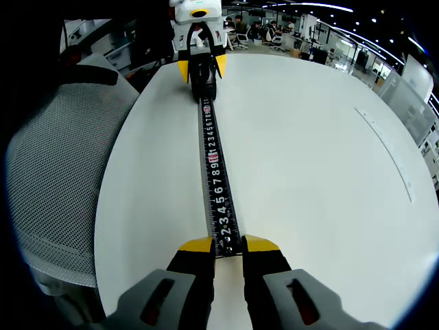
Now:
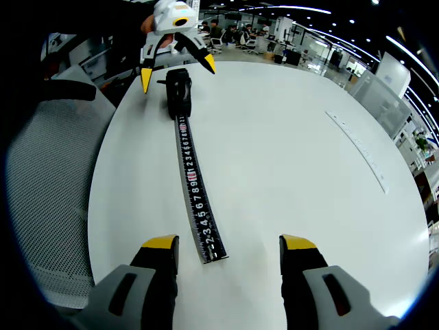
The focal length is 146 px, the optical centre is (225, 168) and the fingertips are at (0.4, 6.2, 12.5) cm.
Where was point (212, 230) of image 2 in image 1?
[230, 220]
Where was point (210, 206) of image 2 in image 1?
[230, 192]
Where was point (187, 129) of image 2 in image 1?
[211, 111]
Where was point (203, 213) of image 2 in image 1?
[222, 199]
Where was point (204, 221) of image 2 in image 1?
[222, 208]
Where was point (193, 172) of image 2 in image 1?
[214, 153]
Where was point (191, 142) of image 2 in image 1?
[215, 124]
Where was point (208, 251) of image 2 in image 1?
[221, 245]
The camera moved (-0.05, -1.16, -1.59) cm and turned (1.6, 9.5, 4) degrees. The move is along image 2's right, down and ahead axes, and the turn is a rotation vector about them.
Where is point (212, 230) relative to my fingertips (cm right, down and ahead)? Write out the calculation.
Same point in image 1: (230, 220)
Lens distortion: small
Without the rotation = (230, 220) rotated by (-1.6, -9.5, -4) degrees = (209, 225)
Parallax in y = 225 - 230 = -5 px, too small to triangulate
Depth by eye: about 14.1 cm
Right of the camera: about -1.2 cm
Down from the camera: about 6.4 cm
Offset = (right, down, depth) - fingertips = (-1.2, 6.4, 14.1) - (0.4, 6.2, 12.5) = (-1.6, 0.2, 1.6) cm
Between the fingers? no
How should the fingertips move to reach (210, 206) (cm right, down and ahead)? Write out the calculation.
Same point in image 1: (230, 192)
Lens distortion: small
Without the rotation = (230, 192) rotated by (-1.6, -9.5, -4) degrees = (207, 197)
Parallax in y = 197 - 206 = -9 px, too small to triangulate
Depth by eye: about 15.7 cm
Right of the camera = (x - centre x) * depth / focal length = (210 - 225) * 15.7 / 146 = -1.6 cm
Down from the camera = (y - centre y) * depth / focal length = (206 - 168) * 15.7 / 146 = 4.1 cm
Offset = (right, down, depth) - fingertips = (-1.6, 4.1, 15.7) - (0.4, 6.2, 12.5) = (-2.0, -2.1, 3.2) cm
Between the fingers? no
